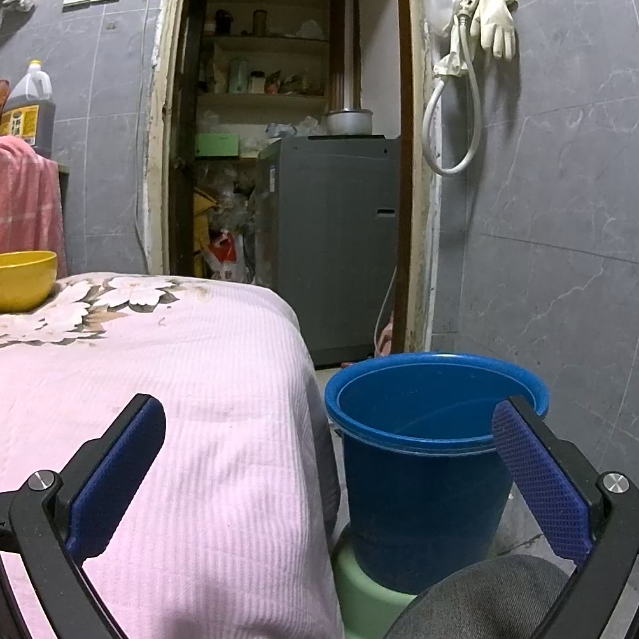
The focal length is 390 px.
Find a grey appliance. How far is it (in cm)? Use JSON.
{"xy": [326, 237], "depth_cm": 134.1}
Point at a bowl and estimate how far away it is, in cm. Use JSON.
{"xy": [14, 280], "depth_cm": 37.9}
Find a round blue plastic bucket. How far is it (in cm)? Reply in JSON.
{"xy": [428, 484], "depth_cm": 33.0}
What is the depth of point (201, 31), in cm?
153.3
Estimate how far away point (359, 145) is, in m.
1.318
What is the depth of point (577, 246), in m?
0.646
